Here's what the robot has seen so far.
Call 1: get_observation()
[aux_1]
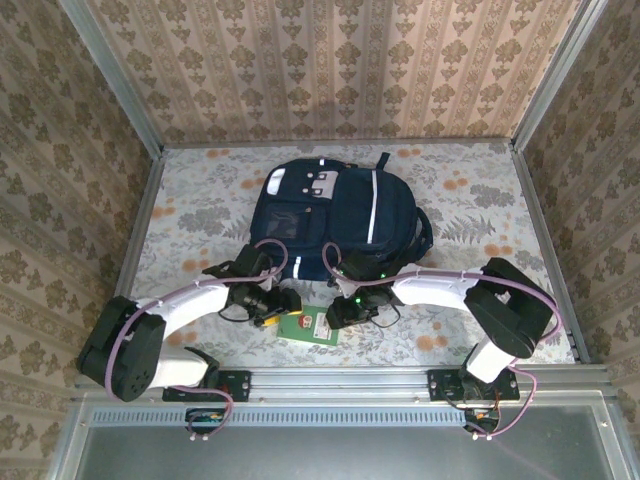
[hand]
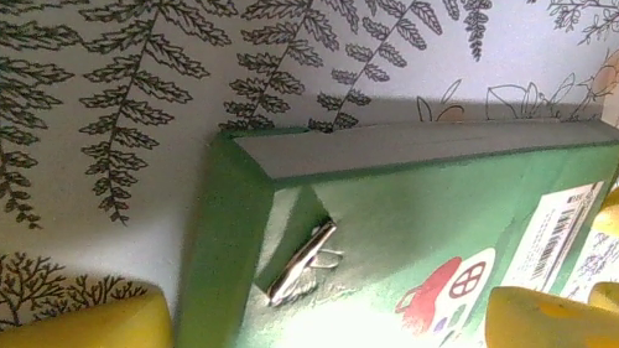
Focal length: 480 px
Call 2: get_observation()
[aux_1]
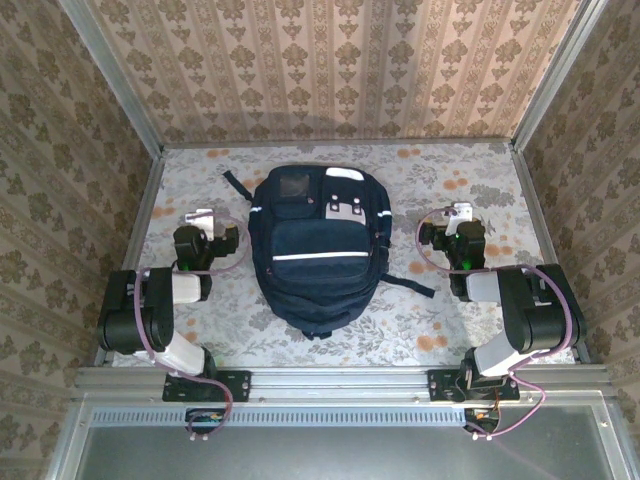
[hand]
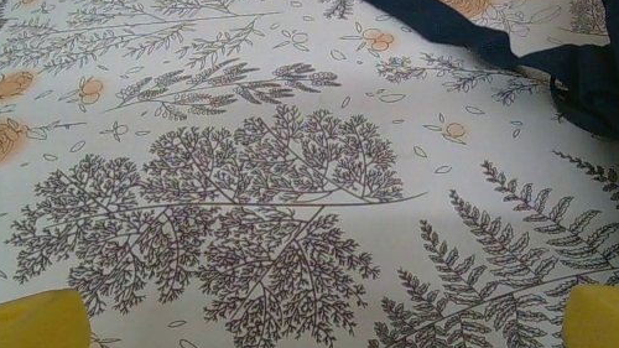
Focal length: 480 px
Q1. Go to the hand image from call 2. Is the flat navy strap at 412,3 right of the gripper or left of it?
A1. right

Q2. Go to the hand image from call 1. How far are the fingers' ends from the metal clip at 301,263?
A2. approximately 0.9 inches

